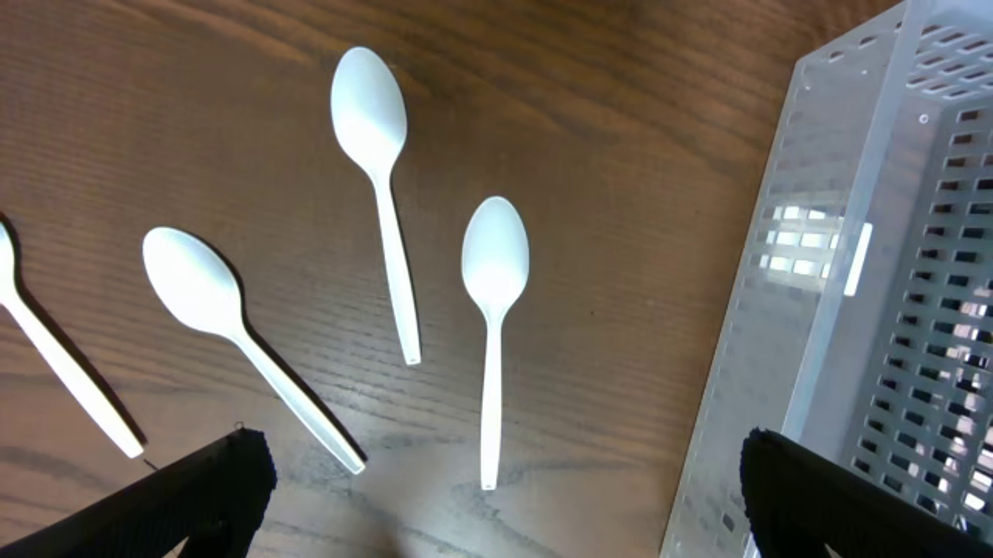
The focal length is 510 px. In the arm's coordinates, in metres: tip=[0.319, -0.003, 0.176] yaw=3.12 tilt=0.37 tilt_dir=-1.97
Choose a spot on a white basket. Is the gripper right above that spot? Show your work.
White basket: pixel (854, 371)
Where the gripper would land: (449, 303)
Error right in the image ≈ 0.254 m
Error up in the image ≈ -0.046 m
Image right, in the arm's axes = (cos(yaw), sin(yaw)) = (cos(3.12), sin(3.12)) = (-1.000, 0.022)
Image up, in the arm's axes = (-sin(yaw), cos(yaw)) = (-0.022, -1.000)
Move = error right × image right + error up × image up = 0.254 × (-1.000, 0.022) + (-0.046) × (-0.022, -1.000) = (-0.253, 0.052) m
Goal = tip + move = (0.319, -0.003) + (-0.253, 0.052) = (0.066, 0.049) m
Length of the move = √((-0.253)² + 0.052²) = 0.258 m
Lined up (within 0.02 m)? 0.258 ≥ 0.02, so no
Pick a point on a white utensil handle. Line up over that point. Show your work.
White utensil handle: pixel (70, 372)
Where the gripper would land: (449, 303)
Error right in the image ≈ -0.197 m
Error up in the image ≈ -0.035 m
Image right, in the arm's axes = (cos(yaw), sin(yaw)) = (cos(3.12), sin(3.12)) = (-1.000, 0.022)
Image up, in the arm's axes = (-sin(yaw), cos(yaw)) = (-0.022, -1.000)
Move = error right × image right + error up × image up = -0.197 × (-1.000, 0.022) + (-0.035) × (-0.022, -1.000) = (0.198, 0.031) m
Goal = tip + move = (0.319, -0.003) + (0.198, 0.031) = (0.517, 0.028) m
Length of the move = √(0.198² + 0.031²) = 0.200 m
Lined up to begin with (within 0.02 m)? 0.200 ≥ 0.02, so no
